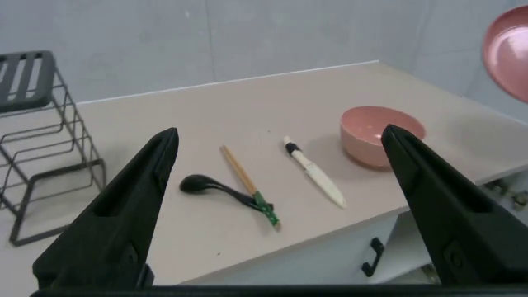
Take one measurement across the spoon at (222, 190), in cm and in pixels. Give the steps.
Real span ≈ 12.1 cm
Edge pixels: (182, 180), (252, 198)
Span in the image = √((252 − 182)² + (198 − 180)²) = 72 px
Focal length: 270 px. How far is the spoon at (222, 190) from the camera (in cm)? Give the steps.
Distance = focal length × real span / span in the image = 270 × 12.1 / 72 = 45.4 cm
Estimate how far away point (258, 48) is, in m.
0.81
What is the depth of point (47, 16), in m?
0.59
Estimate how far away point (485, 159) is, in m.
0.52
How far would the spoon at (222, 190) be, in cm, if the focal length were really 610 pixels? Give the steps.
Distance = focal length × real span / span in the image = 610 × 12.1 / 72 = 102.5 cm
